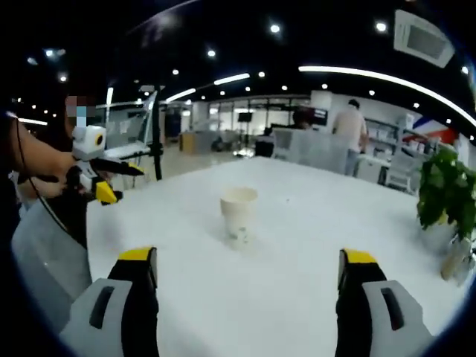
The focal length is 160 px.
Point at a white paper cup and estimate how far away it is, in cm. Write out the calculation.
Location: (240, 224)
Edge pixels: (223, 215), (253, 215)
Apparent size = 253 − 223 = 30 px
Actual size ≈ 5.7 cm
Distance from the camera = focal length × actual size / apparent size = 160 × 5.7 / 30 = 30.4 cm
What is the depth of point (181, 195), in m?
0.52
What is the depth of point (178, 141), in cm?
559.2
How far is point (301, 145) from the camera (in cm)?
108.7
